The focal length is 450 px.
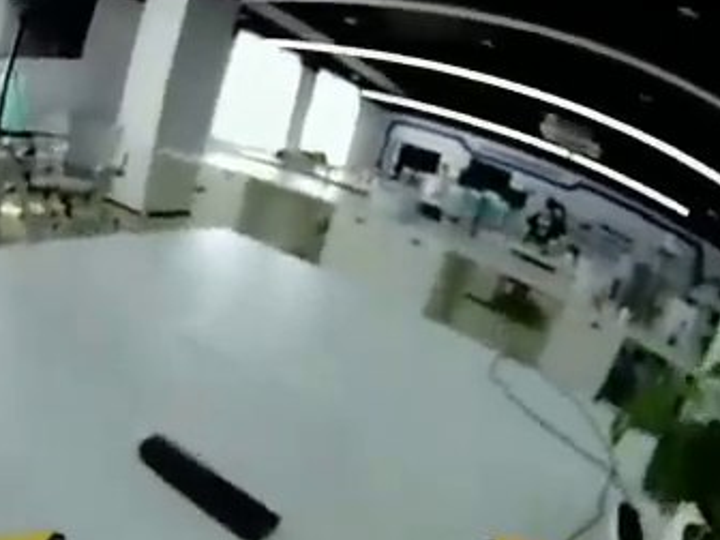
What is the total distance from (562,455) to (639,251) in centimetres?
444.8

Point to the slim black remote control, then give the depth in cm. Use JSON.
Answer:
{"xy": [208, 487], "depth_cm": 35.4}

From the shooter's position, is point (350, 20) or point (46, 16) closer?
point (46, 16)

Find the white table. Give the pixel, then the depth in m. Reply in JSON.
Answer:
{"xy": [52, 350], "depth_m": 0.459}

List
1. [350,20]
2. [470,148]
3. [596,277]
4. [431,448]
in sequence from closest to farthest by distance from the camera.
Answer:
[431,448] < [596,277] < [350,20] < [470,148]

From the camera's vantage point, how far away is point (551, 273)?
3.183m

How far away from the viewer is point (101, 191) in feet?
9.382

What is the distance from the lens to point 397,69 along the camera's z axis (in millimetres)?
5328

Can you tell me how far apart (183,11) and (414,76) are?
115.17 inches

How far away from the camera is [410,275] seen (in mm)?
2821

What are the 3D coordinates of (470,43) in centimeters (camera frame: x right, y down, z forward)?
(123.5, -234.3, 421.7)

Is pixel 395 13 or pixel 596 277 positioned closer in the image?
pixel 596 277

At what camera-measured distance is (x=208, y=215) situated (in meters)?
3.638

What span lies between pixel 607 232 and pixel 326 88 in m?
3.620

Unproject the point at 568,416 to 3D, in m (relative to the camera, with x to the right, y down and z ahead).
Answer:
(0.426, 0.272, 0.799)

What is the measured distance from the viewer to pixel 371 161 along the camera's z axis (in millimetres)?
5603

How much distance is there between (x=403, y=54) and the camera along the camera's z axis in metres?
4.742

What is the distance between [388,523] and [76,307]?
52.9 centimetres

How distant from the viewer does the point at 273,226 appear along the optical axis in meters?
3.435
